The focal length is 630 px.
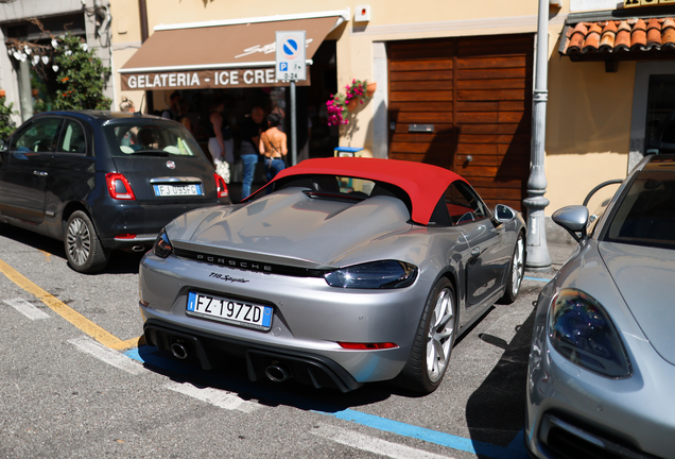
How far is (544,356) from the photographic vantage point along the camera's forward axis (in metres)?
2.56

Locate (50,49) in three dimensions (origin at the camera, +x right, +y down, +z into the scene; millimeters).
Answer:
(-6825, -4277, 14977)

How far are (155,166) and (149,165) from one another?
2.6 inches

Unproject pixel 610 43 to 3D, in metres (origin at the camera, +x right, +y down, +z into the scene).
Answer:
(3.54, -2.41, 8.16)

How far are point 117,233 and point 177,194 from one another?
0.76m

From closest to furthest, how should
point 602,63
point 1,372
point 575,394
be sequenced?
point 575,394 → point 1,372 → point 602,63

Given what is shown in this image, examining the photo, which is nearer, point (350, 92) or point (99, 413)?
point (99, 413)

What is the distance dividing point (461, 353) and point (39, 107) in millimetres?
15584

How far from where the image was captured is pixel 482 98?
33.1ft

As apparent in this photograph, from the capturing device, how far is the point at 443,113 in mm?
10461

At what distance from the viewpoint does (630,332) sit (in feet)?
7.98

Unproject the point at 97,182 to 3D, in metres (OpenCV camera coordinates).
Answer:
(-2.37, -0.46, 6.20)

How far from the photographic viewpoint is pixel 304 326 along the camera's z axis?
124 inches

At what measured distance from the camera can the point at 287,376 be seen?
320 cm

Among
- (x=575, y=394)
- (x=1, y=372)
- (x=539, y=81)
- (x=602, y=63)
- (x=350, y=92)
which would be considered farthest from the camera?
(x=350, y=92)

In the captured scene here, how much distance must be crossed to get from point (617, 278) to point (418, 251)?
1.07 m

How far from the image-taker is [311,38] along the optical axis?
10562 millimetres

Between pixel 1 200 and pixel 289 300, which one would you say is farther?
pixel 1 200

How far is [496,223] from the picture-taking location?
4.97 metres

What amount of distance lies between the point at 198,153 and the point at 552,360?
5459 mm

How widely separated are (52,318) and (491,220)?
3.54 metres

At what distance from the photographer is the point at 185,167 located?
6.76 metres

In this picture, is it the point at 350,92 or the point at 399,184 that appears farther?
the point at 350,92
